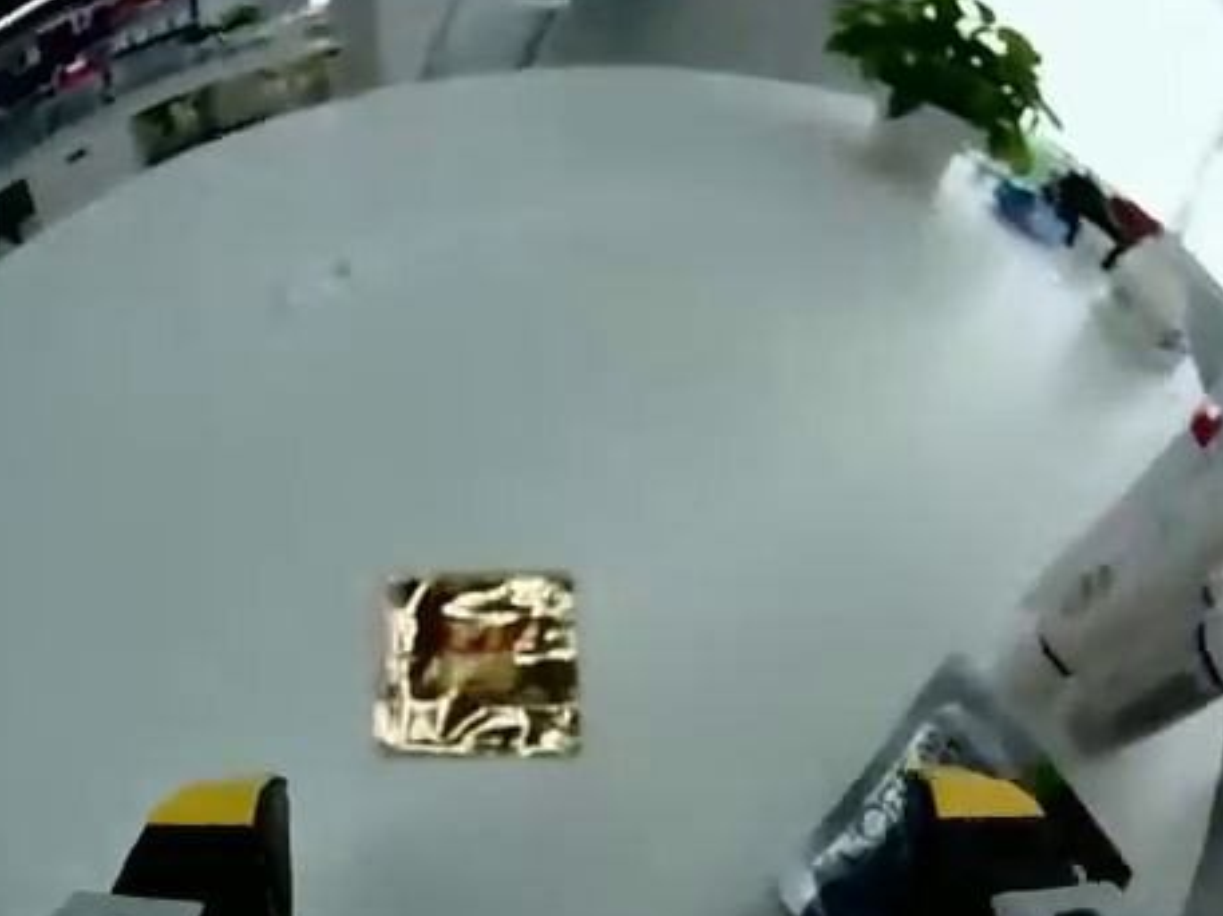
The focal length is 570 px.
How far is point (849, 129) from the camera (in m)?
0.733
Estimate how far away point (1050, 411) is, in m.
0.302
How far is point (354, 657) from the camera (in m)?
0.174
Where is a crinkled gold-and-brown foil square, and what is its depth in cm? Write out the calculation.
Position in the image: (480, 662)
Edge pixels: (384, 664), (576, 664)
Size in pixels = 576 - 384 = 192 px
Real size ≈ 6.3 cm
Depth = focal length * real size / size in pixels = 570 * 6.3 / 192 = 18.7 cm
